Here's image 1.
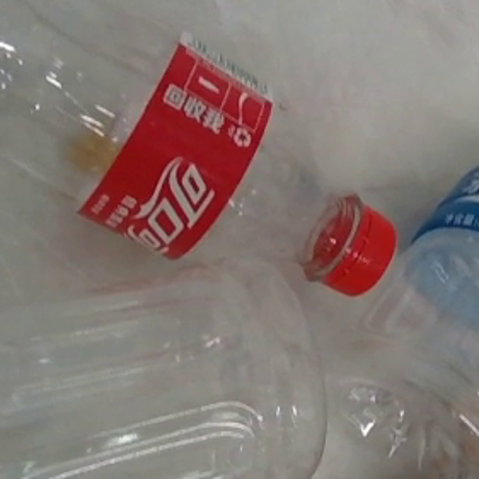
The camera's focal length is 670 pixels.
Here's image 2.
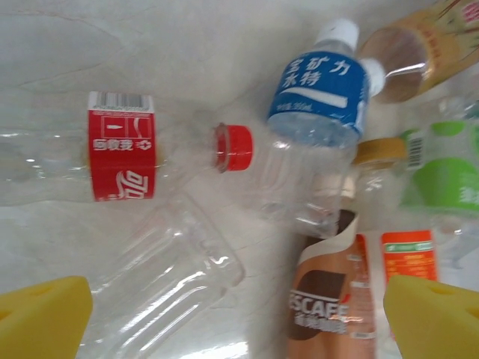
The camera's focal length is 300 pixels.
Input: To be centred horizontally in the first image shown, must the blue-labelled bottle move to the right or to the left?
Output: left
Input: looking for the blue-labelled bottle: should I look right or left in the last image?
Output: right
